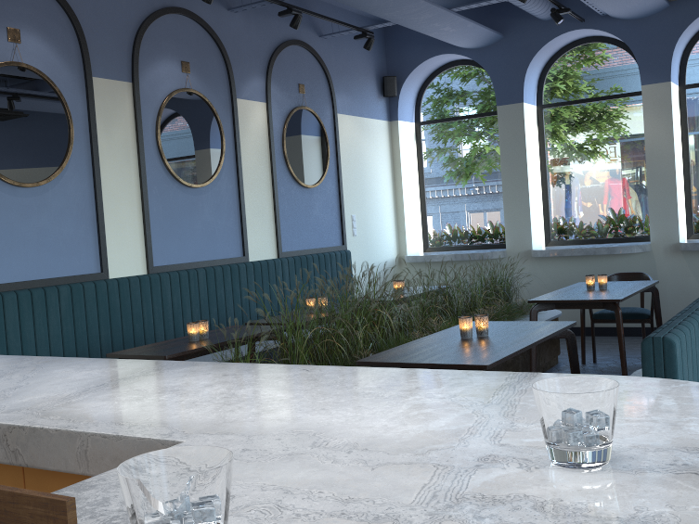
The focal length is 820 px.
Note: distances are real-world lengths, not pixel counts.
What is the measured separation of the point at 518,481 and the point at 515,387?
56 centimetres

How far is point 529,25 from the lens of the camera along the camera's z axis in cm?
928

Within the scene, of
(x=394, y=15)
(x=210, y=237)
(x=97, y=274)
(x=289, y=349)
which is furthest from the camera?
(x=394, y=15)

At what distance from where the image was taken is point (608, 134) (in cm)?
941

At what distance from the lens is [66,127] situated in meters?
5.94

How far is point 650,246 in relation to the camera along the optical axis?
8776mm

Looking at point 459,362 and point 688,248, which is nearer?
point 459,362

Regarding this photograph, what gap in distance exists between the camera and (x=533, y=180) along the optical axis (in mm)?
9585

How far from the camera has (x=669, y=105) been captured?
859 cm

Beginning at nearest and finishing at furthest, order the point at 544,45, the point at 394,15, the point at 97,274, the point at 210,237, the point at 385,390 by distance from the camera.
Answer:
1. the point at 385,390
2. the point at 97,274
3. the point at 210,237
4. the point at 394,15
5. the point at 544,45

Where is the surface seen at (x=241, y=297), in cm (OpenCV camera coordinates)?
(-98, 32, 750)

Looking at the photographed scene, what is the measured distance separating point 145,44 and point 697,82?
5.86m

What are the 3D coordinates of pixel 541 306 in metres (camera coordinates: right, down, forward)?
(1.47, 0.34, 6.31)

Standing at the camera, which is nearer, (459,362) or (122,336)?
(459,362)

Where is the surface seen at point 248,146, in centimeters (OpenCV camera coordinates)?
(-96, -110, 779)

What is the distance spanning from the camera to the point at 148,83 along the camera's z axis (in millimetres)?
6687

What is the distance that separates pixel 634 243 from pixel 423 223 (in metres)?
2.72

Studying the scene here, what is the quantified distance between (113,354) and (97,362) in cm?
276

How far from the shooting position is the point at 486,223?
403 inches

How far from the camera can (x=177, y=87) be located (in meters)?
6.98

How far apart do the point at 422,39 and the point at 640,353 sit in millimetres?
4548

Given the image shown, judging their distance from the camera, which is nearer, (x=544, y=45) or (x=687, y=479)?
(x=687, y=479)

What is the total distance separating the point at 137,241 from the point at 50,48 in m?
1.58
